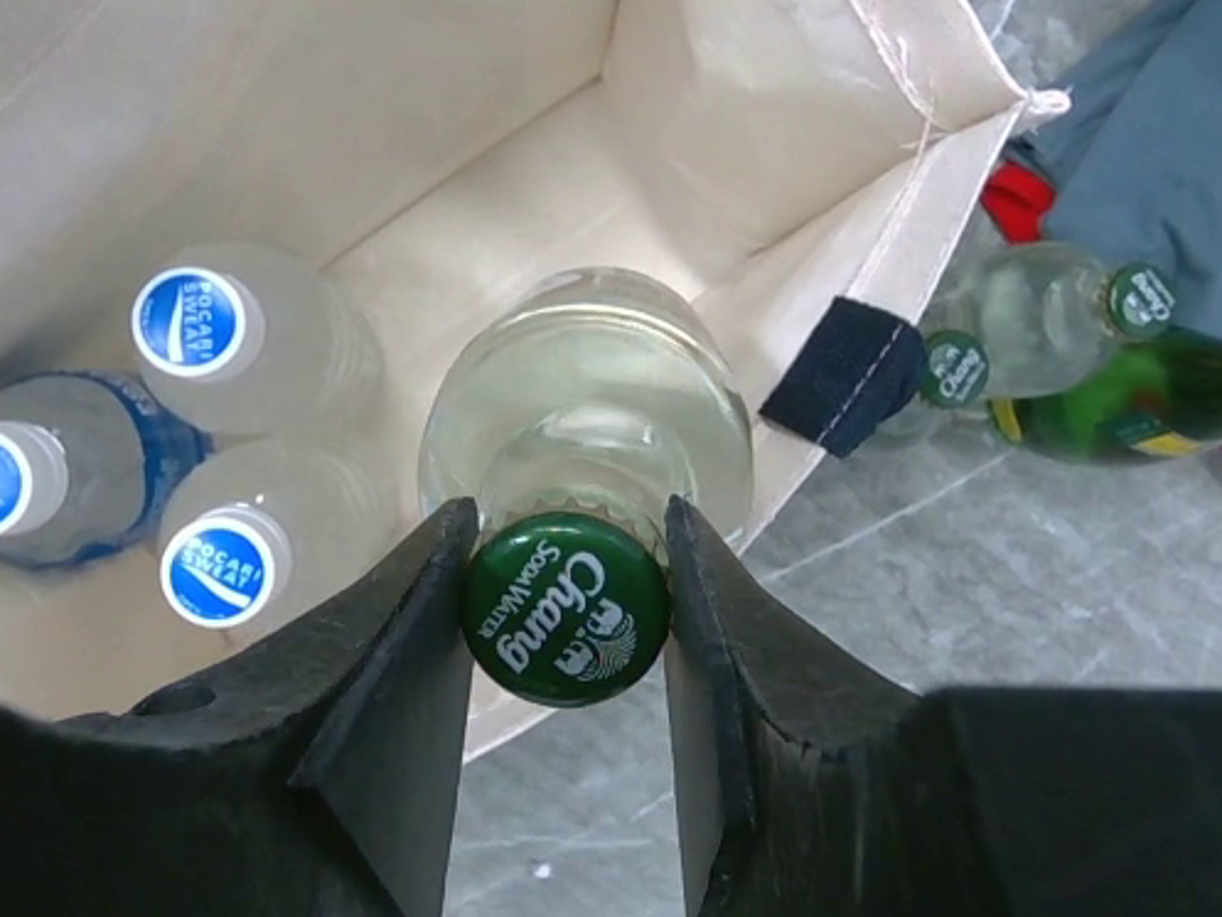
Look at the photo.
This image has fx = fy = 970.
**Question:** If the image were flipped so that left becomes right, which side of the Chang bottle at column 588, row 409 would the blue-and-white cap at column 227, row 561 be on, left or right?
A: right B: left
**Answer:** A

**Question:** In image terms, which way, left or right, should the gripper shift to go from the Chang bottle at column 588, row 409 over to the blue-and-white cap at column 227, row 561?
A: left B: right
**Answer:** A

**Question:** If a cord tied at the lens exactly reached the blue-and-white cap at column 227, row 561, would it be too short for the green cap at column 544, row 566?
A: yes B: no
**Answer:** B

